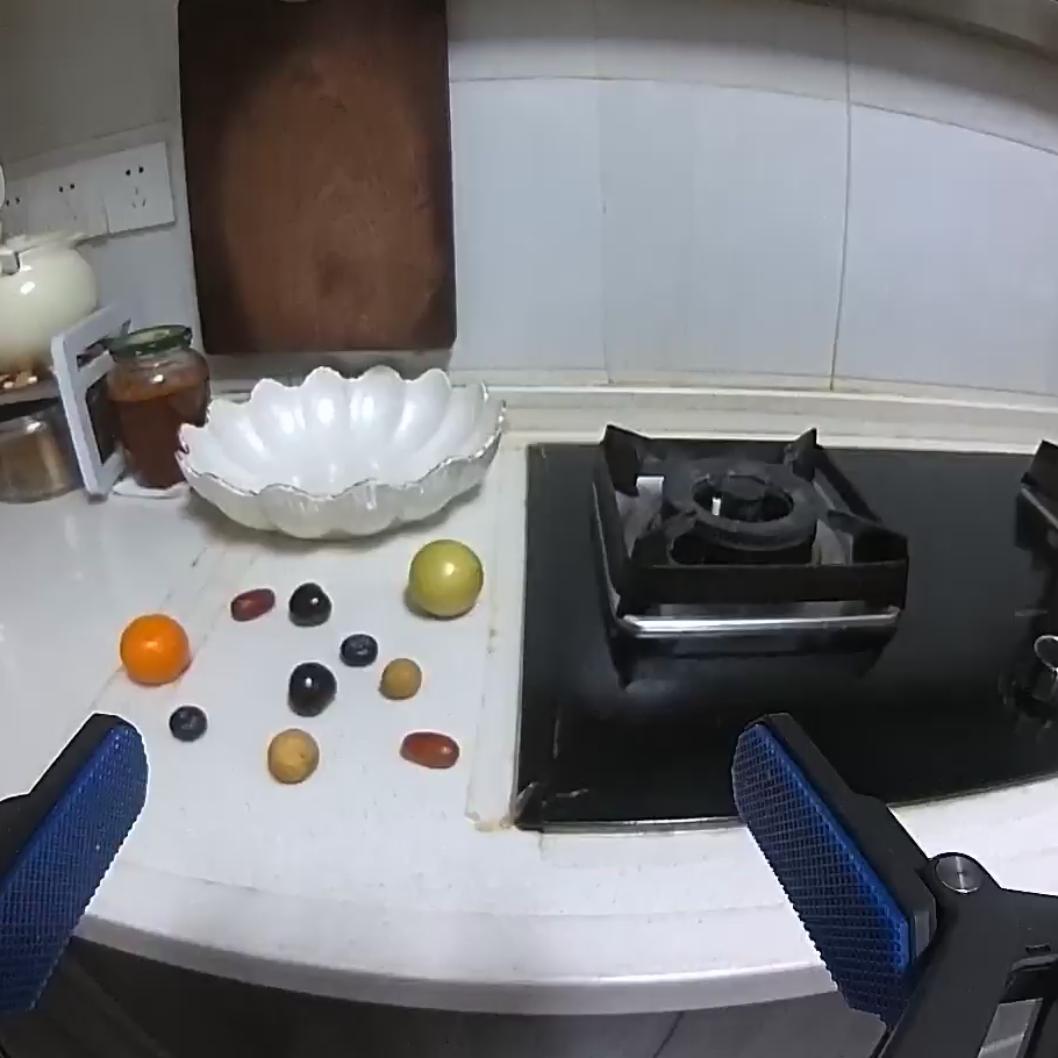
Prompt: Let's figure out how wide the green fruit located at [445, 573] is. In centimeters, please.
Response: I'd put it at 4.6 cm.

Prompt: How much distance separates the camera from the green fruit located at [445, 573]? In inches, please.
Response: About 17.5 in.

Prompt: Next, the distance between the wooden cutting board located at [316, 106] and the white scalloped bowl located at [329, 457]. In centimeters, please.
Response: My estimate is 34.2 cm.

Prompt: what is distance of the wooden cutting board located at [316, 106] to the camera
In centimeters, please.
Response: It's about 59.3 cm away.

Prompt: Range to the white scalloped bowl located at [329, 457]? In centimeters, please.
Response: Close to 68.9 cm.

